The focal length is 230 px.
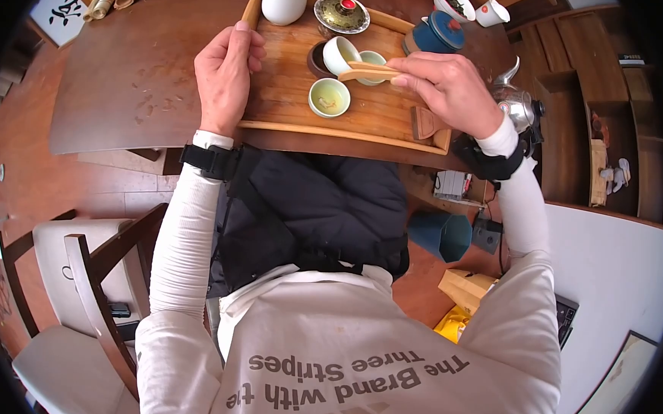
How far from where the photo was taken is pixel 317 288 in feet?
1.083

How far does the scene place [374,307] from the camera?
1.171 feet

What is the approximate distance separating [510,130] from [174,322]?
0.431m

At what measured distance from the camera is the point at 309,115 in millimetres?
323

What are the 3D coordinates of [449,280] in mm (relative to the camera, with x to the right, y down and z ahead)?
(727, 451, 1260)

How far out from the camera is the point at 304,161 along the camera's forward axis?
0.458 metres

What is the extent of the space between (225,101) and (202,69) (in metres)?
0.048

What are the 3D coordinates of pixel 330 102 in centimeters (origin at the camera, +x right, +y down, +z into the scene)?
(-0.1, -15.3, 31.8)

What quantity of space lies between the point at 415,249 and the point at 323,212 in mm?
972

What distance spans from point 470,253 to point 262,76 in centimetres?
152.6

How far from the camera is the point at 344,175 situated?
0.499 metres

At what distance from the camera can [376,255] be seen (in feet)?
1.511

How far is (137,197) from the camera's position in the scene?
2.512 feet

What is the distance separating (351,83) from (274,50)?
0.132 meters

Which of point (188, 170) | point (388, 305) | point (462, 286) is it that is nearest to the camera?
point (188, 170)

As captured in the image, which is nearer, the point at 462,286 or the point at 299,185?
the point at 299,185

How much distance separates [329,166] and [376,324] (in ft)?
1.155

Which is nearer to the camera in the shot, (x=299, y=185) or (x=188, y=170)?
(x=188, y=170)

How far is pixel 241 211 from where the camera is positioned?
385mm

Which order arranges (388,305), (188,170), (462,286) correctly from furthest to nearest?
1. (462,286)
2. (388,305)
3. (188,170)

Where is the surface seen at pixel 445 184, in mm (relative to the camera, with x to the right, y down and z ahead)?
(464, -91, 869)

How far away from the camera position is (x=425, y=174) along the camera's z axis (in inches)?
36.10
